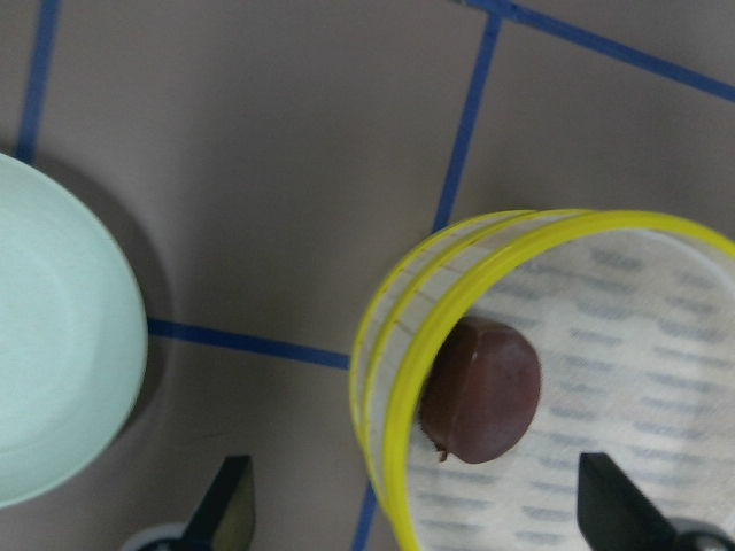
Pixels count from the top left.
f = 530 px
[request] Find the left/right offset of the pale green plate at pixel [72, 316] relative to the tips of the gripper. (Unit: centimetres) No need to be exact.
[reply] Best guess: 19 cm left.
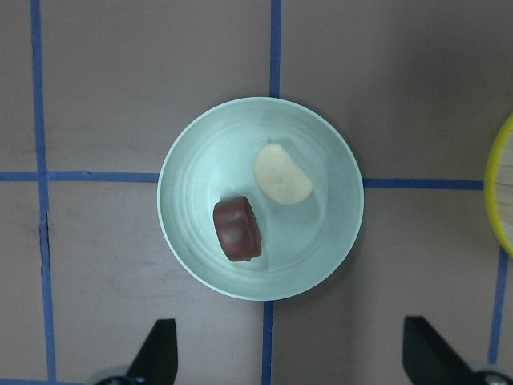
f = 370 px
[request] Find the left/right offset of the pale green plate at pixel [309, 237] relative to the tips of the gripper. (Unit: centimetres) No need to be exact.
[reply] Best guess: 4 cm right.
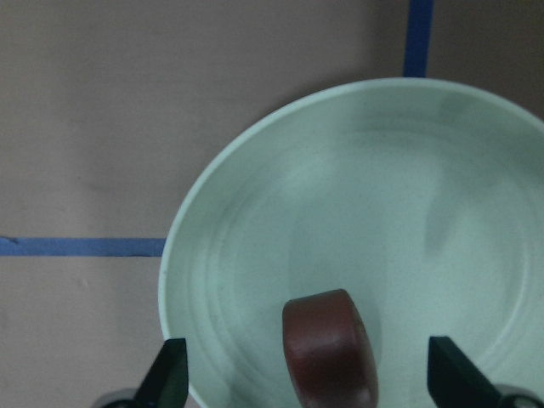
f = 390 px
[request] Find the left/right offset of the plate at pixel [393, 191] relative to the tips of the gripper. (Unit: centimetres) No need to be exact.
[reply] Best guess: 4 cm right.
